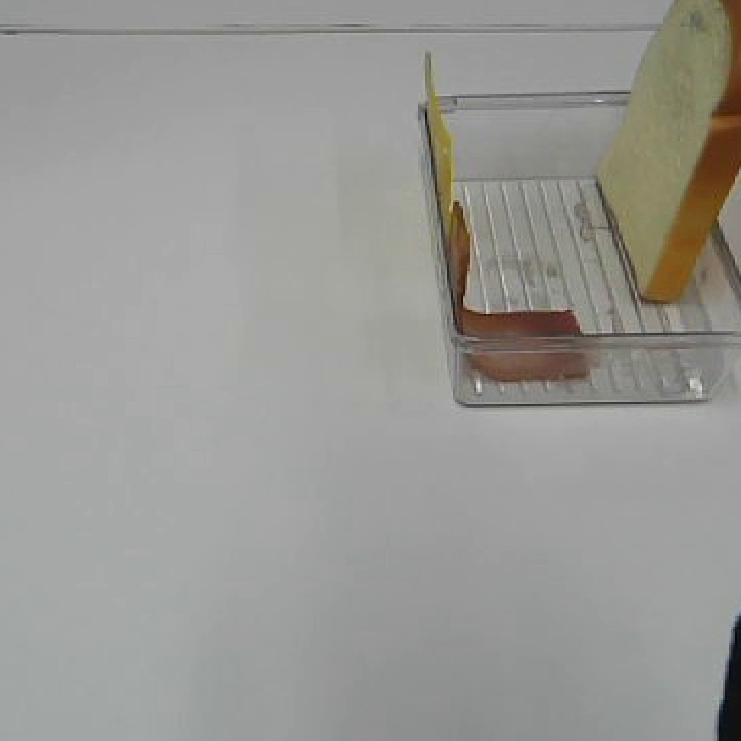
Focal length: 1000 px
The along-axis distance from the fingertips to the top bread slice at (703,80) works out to fifteen inches.
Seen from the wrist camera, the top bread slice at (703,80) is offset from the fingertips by seven inches to the right.
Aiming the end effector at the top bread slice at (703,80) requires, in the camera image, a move up.
